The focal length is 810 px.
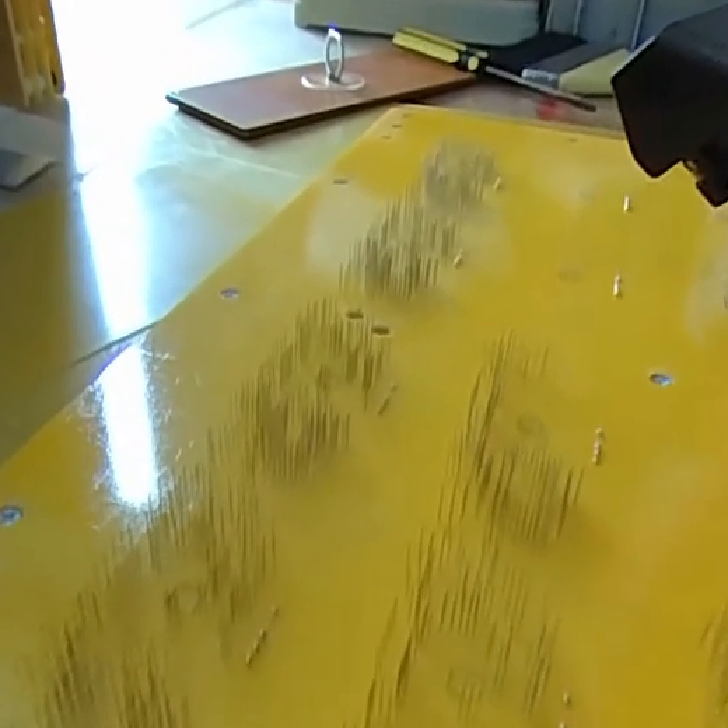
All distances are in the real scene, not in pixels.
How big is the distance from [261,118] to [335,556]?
0.350m

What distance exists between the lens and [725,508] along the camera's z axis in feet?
0.535

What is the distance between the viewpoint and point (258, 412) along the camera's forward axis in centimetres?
17.1

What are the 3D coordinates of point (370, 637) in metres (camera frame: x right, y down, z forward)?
(0.001, 0.045, 0.133)

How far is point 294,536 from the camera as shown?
0.148 metres

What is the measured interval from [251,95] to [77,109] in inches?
32.18

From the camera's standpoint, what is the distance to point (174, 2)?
979mm

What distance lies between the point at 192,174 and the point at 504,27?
0.329 meters

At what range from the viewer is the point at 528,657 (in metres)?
0.131

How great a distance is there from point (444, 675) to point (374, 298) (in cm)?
12.1

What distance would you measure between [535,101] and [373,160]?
23.9 cm

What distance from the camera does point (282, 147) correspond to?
1.424 feet

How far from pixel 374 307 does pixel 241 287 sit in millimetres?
39

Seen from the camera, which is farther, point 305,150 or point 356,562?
point 305,150

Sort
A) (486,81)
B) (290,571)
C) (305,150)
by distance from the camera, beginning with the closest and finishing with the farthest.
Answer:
(290,571)
(305,150)
(486,81)

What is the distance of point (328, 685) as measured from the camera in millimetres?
125

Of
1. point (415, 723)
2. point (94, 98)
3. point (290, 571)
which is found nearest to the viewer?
point (415, 723)

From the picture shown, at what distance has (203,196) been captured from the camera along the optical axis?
383 mm

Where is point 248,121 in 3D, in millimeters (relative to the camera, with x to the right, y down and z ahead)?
(-64, -134, 444)

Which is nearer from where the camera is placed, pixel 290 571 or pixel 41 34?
pixel 290 571

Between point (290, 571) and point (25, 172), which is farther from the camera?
point (25, 172)

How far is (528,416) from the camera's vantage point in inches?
7.23

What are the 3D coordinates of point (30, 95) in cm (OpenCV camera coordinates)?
(-20.2, -16.2, 48.7)
